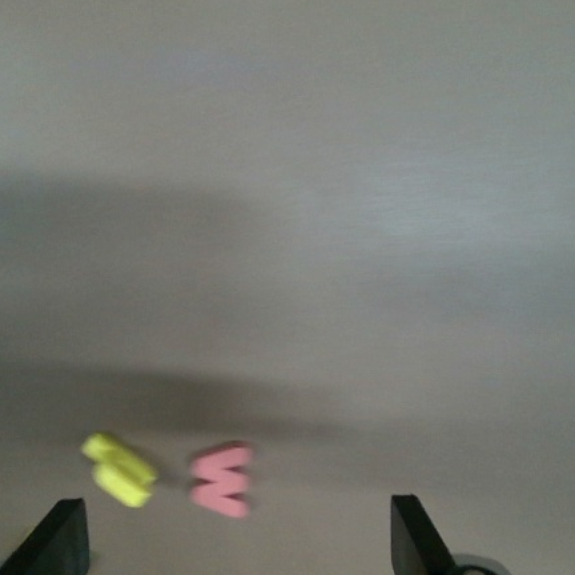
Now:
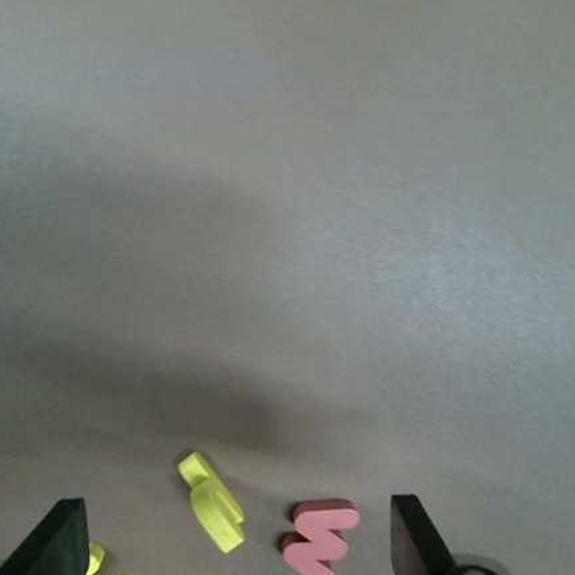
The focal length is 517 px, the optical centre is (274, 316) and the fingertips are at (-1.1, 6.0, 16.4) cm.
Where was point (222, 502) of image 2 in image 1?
[127, 467]
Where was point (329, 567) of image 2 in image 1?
[236, 499]
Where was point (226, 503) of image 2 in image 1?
[134, 468]
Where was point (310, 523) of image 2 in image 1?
[208, 467]
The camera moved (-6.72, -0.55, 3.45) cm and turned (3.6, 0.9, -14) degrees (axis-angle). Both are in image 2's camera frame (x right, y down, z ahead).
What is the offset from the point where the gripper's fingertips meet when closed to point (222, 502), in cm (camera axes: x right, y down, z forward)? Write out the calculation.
In image 1: (127, 467)
Lens distortion: small
With the camera's turn undone = (127, 467) rotated by (-3.6, -0.9, 14) degrees = (78, 461)
Parallax in x = 78 − 222 = -144 px
Pixels from centre = 78 − 274 = -196 px
Depth = (focal length × move right − pixels from centre × move ahead) ÷ parallax = (517 × (-6.72) − (-196) × 3.45) ÷ (-144) = (-3474.24 − (-676.2)) ÷ (-144) = -2798.04 ÷ (-144) = 19.4 cm
Right of the camera = (x − centre x) × depth ÷ focal length = (222 − 274) × 19.4 ÷ 517 = -2.0 cm
Down from the camera = (y − centre y) × depth ÷ focal length = (502 − 316) × 19.4 ÷ 517 = 7.0 cm
From the fingertips = (right, down, depth) − fingertips = (-2.0, 7.0, 19.4) − (-1.1, 6.0, 16.4) = (-0.9, 1.0, 3.0) cm
Between the fingers? no
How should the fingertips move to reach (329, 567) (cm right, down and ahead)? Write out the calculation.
In image 1: (236, 499)
Lens distortion: small
With the camera's turn undone = (236, 499) rotated by (-3.6, -0.9, 14) degrees = (179, 520)
Parallax in x = 179 − 329 = -150 px
Pixels from centre = 179 − 274 = -95 px
Depth = (focal length × move right − pixels from centre × move ahead) ÷ parallax = (517 × (-6.72) − (-95) × 3.45) ÷ (-150) = (-3474.24 − (-327.75)) ÷ (-150) = -3146.49 ÷ (-150) = 21.0 cm
Right of the camera ≈ 2.2 cm
Down from the camera ≈ 10.3 cm
From the fingertips = (right, down, depth) − fingertips = (2.2, 10.3, 21.0) − (-1.1, 6.0, 16.4) = (3.3, 4.3, 4.6) cm
Between the fingers? no
